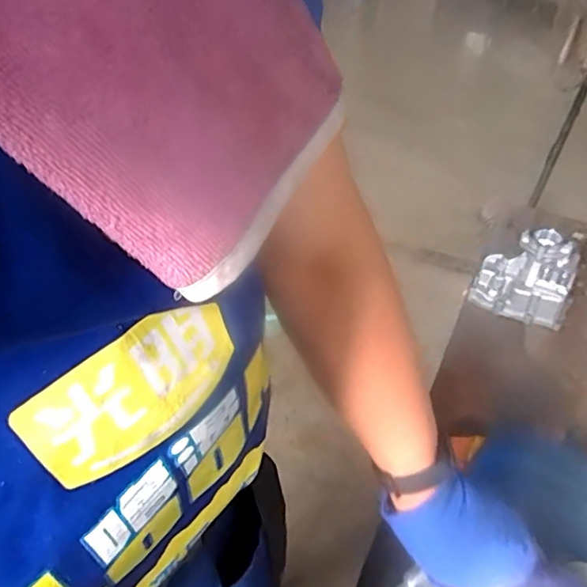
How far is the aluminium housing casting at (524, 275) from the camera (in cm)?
136.4
